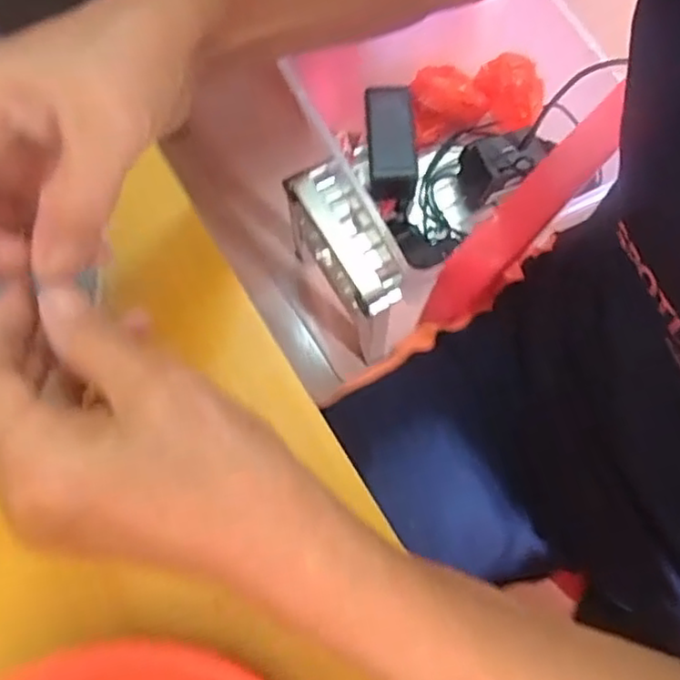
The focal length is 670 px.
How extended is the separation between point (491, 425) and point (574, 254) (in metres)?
0.141

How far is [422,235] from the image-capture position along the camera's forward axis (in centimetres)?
70.2

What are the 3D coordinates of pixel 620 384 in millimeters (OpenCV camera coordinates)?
(167, 25, 394)

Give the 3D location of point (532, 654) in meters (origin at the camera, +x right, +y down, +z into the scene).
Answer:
(0.064, 0.102, 0.228)

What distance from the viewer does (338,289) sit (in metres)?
0.936

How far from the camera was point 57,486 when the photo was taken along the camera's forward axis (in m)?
0.202

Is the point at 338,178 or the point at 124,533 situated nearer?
the point at 124,533

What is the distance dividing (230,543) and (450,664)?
0.243 feet

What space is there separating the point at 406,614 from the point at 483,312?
28.3 centimetres

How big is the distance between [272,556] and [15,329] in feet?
0.384

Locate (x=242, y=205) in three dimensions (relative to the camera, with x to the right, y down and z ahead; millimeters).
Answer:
(-131, -186, 904)

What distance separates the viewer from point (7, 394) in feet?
0.705

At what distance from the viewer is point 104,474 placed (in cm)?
20.5

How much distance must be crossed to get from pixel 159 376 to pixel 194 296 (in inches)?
5.85

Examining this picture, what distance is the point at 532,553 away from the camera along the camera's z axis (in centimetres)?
45.9

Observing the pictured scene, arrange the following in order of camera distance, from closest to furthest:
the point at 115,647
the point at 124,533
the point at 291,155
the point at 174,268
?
the point at 124,533 < the point at 115,647 < the point at 174,268 < the point at 291,155

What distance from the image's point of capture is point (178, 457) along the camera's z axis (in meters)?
0.210

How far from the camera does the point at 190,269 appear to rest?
0.368 metres

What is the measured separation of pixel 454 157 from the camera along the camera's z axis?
2.462 ft

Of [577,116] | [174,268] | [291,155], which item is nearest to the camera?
[174,268]

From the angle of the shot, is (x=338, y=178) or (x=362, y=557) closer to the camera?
(x=362, y=557)

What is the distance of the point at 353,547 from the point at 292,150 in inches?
29.32

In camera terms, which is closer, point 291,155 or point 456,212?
point 456,212
